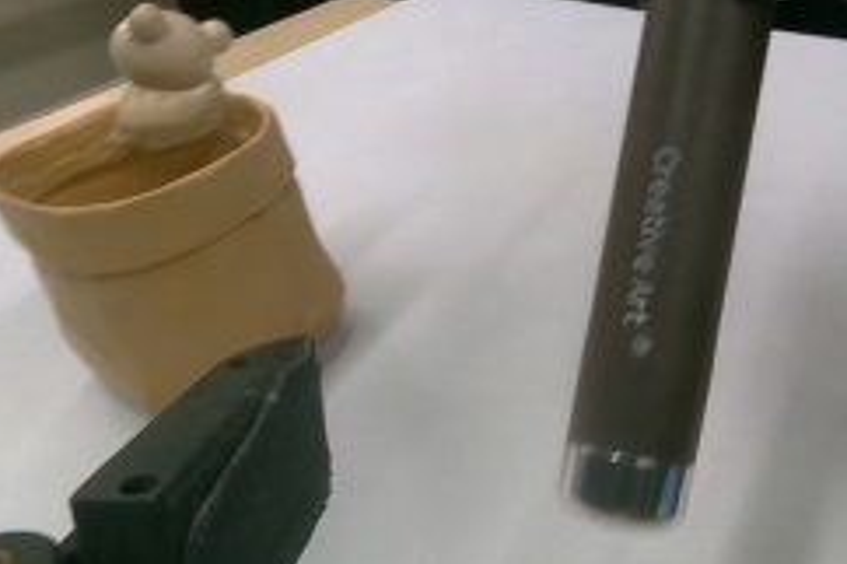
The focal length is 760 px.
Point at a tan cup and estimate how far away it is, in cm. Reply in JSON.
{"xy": [166, 232], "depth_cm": 19.0}
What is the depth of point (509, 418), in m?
0.231
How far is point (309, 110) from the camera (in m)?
0.405
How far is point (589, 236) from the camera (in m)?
0.309
